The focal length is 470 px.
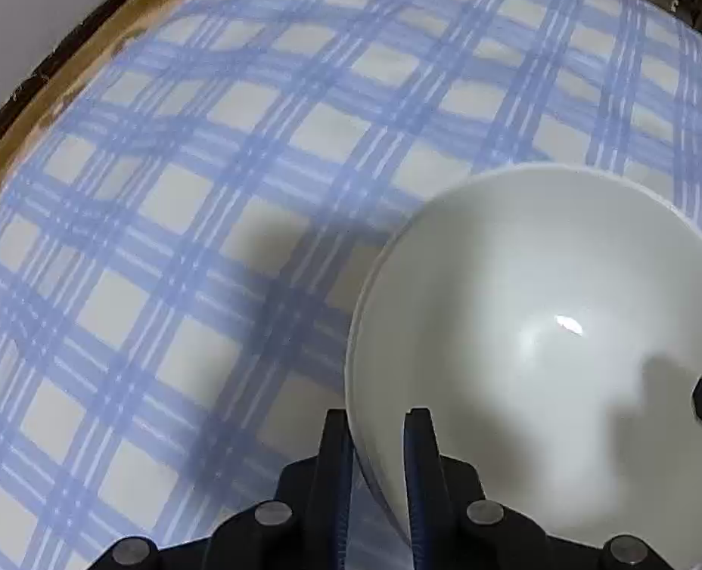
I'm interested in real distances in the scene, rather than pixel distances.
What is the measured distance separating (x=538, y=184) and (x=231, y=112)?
0.509 ft

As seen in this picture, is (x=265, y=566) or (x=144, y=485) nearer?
(x=265, y=566)

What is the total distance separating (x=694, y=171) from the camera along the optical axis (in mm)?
202

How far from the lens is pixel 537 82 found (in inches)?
9.04

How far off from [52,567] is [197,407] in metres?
0.11

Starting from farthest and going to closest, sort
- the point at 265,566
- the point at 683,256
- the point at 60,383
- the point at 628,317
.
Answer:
the point at 60,383
the point at 628,317
the point at 683,256
the point at 265,566

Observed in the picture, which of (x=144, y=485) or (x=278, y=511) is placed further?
(x=144, y=485)

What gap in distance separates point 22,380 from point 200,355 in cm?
9.9

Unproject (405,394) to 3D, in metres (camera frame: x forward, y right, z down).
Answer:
(0.145, 0.017, 0.035)

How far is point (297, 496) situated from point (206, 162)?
16.8 centimetres

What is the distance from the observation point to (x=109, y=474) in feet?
0.53

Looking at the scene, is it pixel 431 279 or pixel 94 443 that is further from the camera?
pixel 94 443

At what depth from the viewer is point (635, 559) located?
5.6cm

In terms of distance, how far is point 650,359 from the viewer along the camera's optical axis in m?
0.15

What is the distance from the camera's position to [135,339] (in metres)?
0.18

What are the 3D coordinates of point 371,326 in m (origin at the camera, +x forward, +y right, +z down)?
(0.126, 0.006, 0.011)

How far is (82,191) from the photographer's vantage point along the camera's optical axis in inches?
8.76

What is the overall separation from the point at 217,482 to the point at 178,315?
0.227 feet

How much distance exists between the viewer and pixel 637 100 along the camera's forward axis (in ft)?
0.74

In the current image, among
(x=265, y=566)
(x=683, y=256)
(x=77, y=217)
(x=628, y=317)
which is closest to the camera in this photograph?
(x=265, y=566)

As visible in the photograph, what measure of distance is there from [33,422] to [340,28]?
0.26 metres

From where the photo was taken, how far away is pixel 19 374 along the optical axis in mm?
180

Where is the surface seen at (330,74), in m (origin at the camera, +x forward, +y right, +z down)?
(0.225, -0.012, -0.109)
